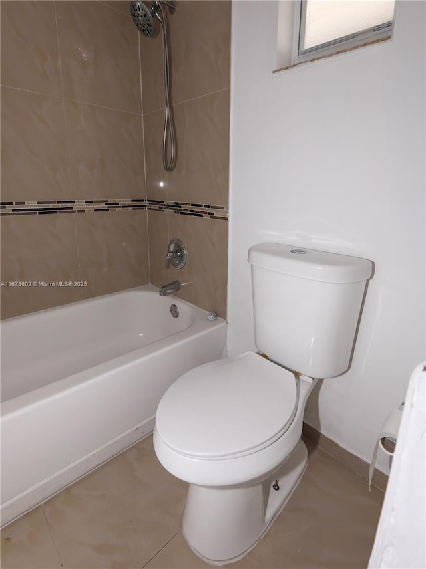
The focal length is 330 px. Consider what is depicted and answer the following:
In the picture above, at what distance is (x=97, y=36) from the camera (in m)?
1.57

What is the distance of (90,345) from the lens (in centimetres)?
184

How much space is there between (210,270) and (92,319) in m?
0.74

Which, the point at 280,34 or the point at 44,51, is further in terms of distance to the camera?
the point at 44,51

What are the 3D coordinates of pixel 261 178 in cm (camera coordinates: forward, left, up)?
(131, -20, 43)

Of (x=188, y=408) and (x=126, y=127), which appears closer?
(x=188, y=408)

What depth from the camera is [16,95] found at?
1.40 m

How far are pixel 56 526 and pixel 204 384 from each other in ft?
2.26

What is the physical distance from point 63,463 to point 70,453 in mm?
40

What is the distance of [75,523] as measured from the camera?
3.59ft

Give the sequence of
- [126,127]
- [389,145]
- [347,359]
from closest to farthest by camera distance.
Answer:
[389,145], [347,359], [126,127]

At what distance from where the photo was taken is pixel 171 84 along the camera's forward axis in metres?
1.59

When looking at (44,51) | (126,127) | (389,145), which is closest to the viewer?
(389,145)

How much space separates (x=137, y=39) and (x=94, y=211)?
36.5 inches

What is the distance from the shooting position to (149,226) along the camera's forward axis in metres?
2.00

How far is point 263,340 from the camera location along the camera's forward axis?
1.23m

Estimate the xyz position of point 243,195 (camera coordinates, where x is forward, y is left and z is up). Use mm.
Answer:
(1391, -132, 381)

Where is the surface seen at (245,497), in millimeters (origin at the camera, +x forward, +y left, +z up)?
(986, -98, -645)

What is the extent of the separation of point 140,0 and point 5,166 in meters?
0.92

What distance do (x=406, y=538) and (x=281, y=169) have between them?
1119mm

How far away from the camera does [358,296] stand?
104cm

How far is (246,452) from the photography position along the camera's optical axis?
0.84 metres
